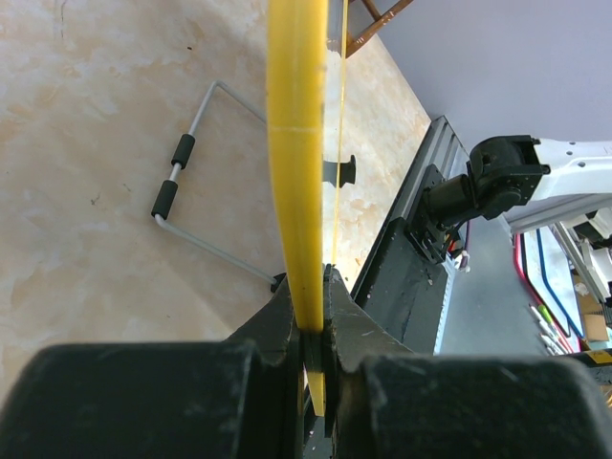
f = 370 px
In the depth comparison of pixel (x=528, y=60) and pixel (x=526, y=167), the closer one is pixel (x=526, y=167).
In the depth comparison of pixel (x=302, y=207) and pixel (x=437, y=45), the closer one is pixel (x=302, y=207).
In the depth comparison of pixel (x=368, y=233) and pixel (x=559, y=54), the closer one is pixel (x=368, y=233).
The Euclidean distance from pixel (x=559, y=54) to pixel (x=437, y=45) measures 20.3 cm.
